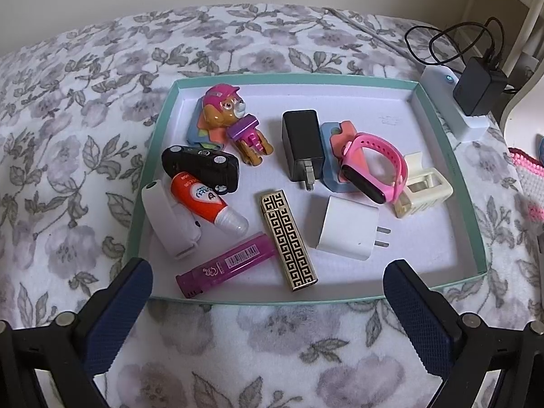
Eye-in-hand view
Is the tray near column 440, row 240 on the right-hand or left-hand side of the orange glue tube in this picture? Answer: right
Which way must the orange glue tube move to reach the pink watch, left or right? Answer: right
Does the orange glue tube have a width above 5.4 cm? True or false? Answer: false
